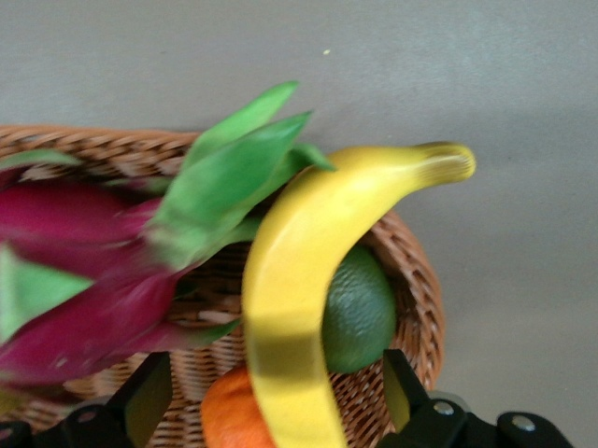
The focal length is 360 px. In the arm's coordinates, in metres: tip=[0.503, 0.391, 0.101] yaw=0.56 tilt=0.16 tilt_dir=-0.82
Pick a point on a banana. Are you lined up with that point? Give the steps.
Banana: at (290, 279)
Where the gripper would land: (277, 356)
Offset right in the image ≈ 0.007 m
Offset up in the image ≈ 0.041 m
Image right, in the arm's axes = (cos(yaw), sin(yaw)) = (cos(0.56), sin(0.56)) = (0.847, 0.531)
Image up, in the arm's axes = (-sin(yaw), cos(yaw)) = (-0.531, 0.847)
Move = offset right * image right + offset up * image up = 0.007 * (0.847, 0.531) + 0.041 * (-0.531, 0.847) = (-0.016, 0.038) m
Target = tip + move = (0.503, 0.391) + (-0.016, 0.038) = (0.487, 0.429) m
Length of the move = sqrt((-0.016)^2 + 0.038^2) = 0.041 m
Lined up (within 0.02 m)? 0.041 >= 0.02, so no
